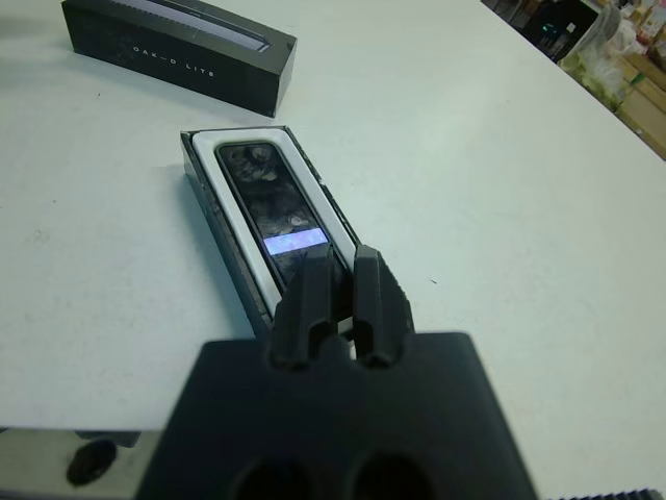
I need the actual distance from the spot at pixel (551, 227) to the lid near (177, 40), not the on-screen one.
25.9 centimeters
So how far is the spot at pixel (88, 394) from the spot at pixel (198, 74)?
16.3 centimeters
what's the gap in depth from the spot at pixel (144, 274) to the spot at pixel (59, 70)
3.8 centimeters
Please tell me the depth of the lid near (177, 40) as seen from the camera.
15.6 centimeters
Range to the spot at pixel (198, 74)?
16.8 centimeters
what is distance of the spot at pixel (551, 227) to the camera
22.2 centimeters
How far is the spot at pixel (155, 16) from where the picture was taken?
15.9 centimeters
